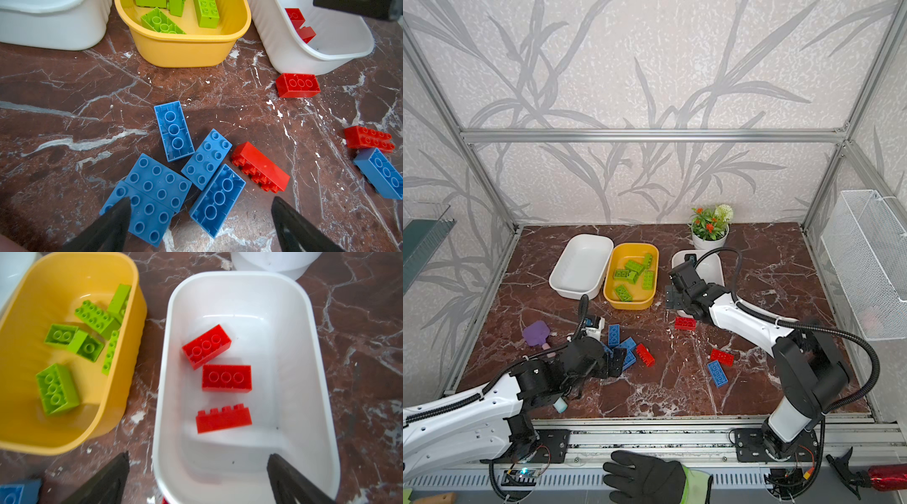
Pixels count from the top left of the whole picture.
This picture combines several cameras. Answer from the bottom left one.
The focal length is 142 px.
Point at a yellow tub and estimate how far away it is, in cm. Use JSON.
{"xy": [32, 295], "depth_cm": 20.2}
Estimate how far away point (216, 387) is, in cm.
18.3
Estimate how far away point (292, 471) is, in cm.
7.2
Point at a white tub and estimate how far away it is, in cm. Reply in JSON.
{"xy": [283, 350], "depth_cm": 19.8}
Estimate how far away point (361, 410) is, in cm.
19.1
